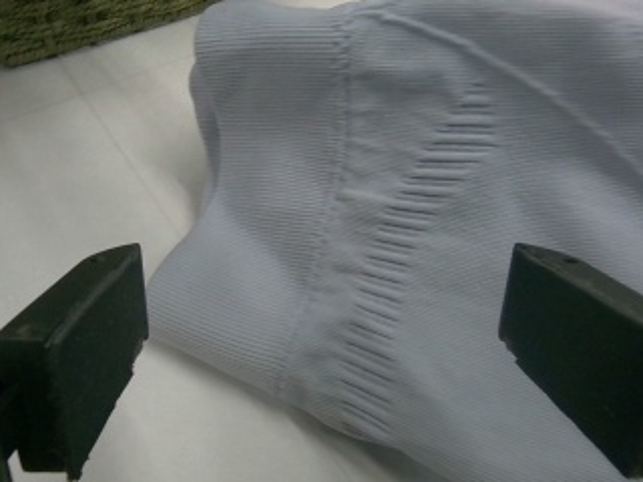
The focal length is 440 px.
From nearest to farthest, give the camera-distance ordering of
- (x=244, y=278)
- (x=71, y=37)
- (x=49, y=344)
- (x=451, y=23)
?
(x=49, y=344)
(x=451, y=23)
(x=244, y=278)
(x=71, y=37)

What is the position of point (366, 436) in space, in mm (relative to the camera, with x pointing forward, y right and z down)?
(136, 14, 61)

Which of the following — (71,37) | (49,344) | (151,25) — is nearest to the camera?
(49,344)

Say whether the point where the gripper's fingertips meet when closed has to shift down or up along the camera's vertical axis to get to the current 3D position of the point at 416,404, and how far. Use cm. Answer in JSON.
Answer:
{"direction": "down", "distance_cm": 4.3}

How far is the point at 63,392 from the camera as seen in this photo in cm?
6.0

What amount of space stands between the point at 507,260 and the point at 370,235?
0.141 feet

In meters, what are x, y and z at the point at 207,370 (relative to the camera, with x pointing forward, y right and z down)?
(0.160, -0.043, 0.048)

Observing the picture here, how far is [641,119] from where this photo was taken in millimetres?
129

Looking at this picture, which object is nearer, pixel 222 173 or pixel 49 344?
pixel 49 344

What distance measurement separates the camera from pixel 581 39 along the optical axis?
0.419ft

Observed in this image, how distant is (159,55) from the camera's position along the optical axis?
27.6 centimetres

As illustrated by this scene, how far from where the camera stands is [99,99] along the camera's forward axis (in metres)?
0.25

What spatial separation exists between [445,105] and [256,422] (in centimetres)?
12.4

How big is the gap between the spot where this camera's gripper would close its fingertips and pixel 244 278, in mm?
51

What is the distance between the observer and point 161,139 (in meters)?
0.23

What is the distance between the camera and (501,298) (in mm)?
140

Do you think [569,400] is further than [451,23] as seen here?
No

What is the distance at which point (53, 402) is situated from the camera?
0.06 meters

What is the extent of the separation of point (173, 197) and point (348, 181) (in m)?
0.10

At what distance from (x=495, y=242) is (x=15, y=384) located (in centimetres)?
13.2

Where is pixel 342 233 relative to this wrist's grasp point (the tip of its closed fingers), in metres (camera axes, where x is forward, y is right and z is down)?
(0.039, 0.008, -0.009)

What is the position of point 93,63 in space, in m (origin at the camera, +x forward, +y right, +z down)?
(0.266, -0.146, -0.114)

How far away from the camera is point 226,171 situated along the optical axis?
173 millimetres

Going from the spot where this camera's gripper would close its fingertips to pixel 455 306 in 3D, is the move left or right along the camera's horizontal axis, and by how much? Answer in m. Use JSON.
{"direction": "right", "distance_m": 0.043}

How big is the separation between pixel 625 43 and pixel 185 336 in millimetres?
160

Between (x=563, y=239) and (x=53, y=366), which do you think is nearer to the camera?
(x=53, y=366)

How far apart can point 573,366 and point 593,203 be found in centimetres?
8.1
